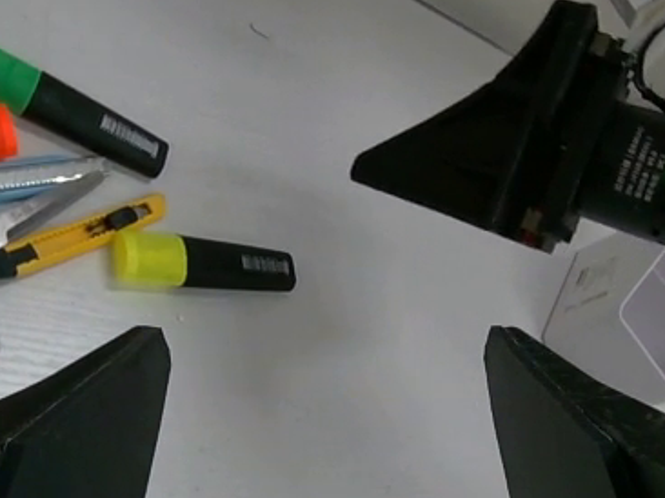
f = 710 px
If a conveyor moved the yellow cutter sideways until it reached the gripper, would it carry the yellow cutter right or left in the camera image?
right
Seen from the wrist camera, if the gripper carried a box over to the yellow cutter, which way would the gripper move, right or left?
left
